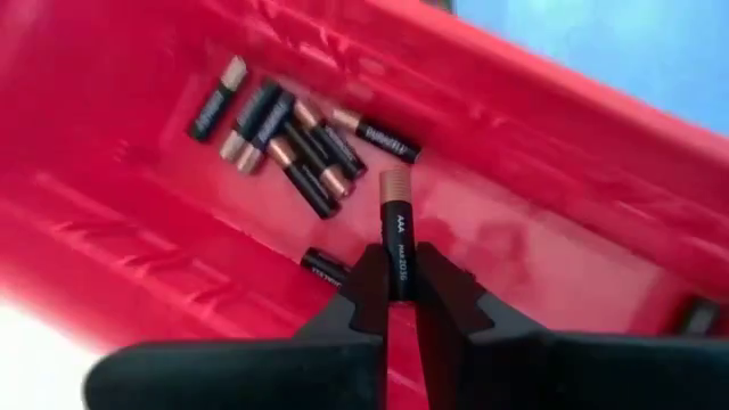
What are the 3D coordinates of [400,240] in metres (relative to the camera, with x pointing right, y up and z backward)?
(0.010, -0.010, -0.101)

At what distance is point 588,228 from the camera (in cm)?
16.1

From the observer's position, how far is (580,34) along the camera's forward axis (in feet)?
0.555

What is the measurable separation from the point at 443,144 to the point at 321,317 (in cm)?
10.9

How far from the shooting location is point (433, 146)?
0.162m

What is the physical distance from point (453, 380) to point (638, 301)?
0.464ft

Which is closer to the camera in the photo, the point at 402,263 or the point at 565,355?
the point at 565,355

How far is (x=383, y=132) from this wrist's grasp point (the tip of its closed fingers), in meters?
0.078

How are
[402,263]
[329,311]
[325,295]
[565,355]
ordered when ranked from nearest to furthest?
[565,355] → [329,311] → [402,263] → [325,295]

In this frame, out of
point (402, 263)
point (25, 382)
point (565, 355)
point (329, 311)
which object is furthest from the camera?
point (25, 382)

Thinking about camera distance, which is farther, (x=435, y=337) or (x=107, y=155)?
(x=107, y=155)

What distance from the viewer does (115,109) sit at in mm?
156

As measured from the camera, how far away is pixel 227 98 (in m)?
0.177

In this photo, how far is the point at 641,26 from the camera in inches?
6.58

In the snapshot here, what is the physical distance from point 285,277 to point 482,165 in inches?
3.81

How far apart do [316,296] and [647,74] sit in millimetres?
179

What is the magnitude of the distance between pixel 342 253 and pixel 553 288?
9.6 cm

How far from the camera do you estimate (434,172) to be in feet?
0.558

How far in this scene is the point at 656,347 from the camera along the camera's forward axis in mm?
35

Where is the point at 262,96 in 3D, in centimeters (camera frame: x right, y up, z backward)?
(-4.7, 5.1, -17.1)

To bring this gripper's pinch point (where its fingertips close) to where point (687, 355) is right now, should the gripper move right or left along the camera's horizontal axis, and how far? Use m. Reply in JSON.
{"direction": "right", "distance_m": 0.020}

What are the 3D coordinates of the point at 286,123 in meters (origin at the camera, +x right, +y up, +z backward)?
(-0.036, 0.038, -0.172)

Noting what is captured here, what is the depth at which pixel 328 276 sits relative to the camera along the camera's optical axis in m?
0.166

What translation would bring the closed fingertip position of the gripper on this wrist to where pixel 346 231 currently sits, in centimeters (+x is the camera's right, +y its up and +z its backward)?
(-1.8, 0.6, -6.4)

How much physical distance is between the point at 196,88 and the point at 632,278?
0.731 feet

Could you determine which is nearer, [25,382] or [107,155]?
[107,155]

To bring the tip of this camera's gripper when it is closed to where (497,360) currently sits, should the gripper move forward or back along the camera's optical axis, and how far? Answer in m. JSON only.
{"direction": "back", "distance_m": 0.059}
